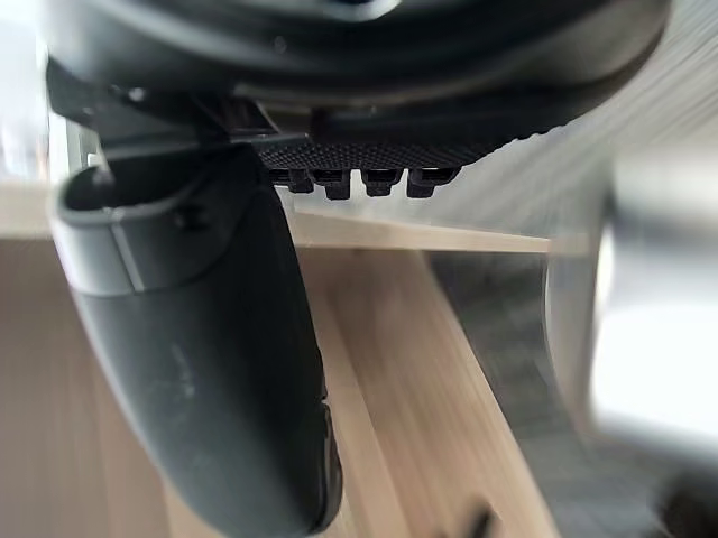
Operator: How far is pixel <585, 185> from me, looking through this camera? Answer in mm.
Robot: 608
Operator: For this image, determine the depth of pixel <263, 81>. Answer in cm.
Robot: 4.5
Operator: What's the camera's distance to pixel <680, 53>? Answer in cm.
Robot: 51.4
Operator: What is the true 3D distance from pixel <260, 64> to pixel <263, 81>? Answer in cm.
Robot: 0.3
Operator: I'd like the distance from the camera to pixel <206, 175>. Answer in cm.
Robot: 4.8
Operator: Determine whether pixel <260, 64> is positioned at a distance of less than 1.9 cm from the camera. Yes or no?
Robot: No
